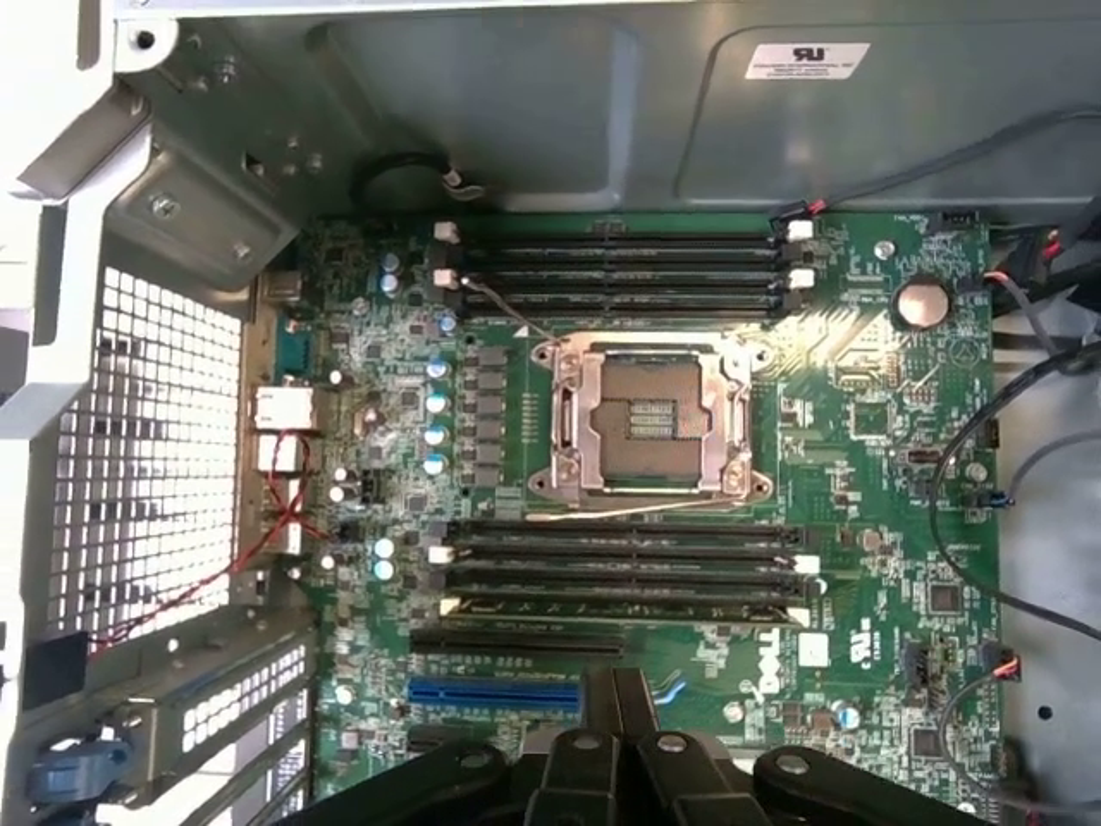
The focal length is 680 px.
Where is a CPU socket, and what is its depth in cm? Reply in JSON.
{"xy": [647, 405], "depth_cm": 28.9}
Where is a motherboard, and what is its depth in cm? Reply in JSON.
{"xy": [621, 439], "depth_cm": 28.8}
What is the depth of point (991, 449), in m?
0.279
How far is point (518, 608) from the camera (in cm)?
28.6
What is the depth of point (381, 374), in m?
0.300
